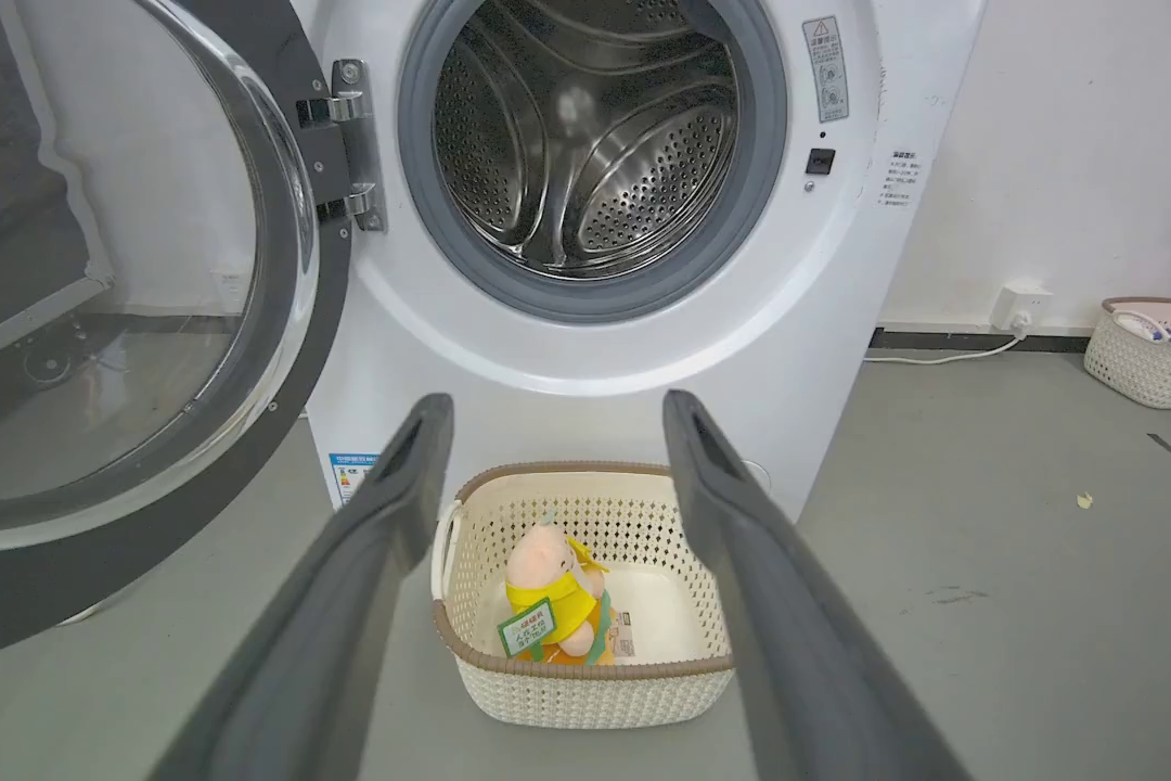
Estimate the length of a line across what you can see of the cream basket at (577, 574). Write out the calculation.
Actual size ~ 26.2 cm
Opposite edges: (569, 463), (589, 728)
Apparent size = sqrt((589 - 569)**2 + (728 - 463)**2) = 266 px
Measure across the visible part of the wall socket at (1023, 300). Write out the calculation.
Actual size ~ 11.9 cm
Opposite edges: (1011, 331), (1031, 280)
Apparent size = sqrt((1031 - 1011)**2 + (331 - 280)**2) = 55 px
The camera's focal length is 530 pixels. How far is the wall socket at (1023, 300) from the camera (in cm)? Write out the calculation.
Distance = focal length * actual size / apparent size = 530 * 11.9 / 55 = 114.7 cm
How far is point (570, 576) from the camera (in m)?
0.501
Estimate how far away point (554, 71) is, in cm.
75.0
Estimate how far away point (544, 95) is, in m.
0.764
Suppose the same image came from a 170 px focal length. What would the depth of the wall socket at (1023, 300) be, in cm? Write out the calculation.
Distance = focal length * actual size / apparent size = 170 * 11.9 / 55 = 36.8 cm
